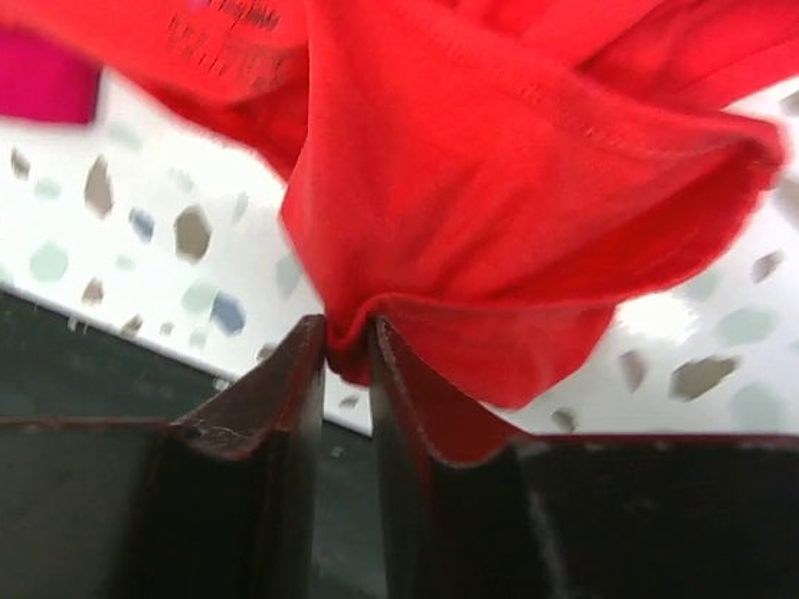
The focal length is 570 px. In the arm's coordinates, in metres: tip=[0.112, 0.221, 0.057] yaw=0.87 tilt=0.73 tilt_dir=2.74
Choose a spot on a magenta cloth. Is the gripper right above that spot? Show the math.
Magenta cloth: at (16, 74)
Going straight down, the gripper lands at: (344, 330)
Gap right in the image ≈ -0.126 m
Gap up in the image ≈ 0.074 m
Image right, in the arm's axes = (cos(yaw), sin(yaw)) = (cos(0.87), sin(0.87)) = (0.645, 0.764)
Image up, in the arm's axes = (-sin(yaw), cos(yaw)) = (-0.764, 0.645)
Move = gap right × image right + gap up × image up = -0.126 × (0.645, 0.764) + 0.074 × (-0.764, 0.645) = (-0.138, -0.049) m
Goal = tip + move = (0.112, 0.221) + (-0.138, -0.049) = (-0.026, 0.172) m
Length of the move = √((-0.138)² + (-0.049)²) = 0.146 m
Lined up (within 0.02 m)? 0.146 ≥ 0.02, so no
